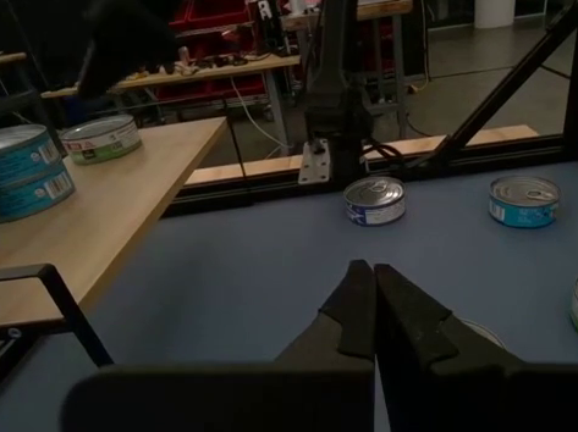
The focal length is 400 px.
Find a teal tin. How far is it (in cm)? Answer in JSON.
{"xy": [5, 204], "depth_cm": 34.9}
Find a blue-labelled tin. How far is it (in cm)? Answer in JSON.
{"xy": [524, 195], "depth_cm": 49.2}
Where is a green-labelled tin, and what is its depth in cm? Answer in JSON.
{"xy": [100, 139], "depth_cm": 46.3}
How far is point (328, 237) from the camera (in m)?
0.530
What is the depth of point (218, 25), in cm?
327.2
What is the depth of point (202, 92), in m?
3.457
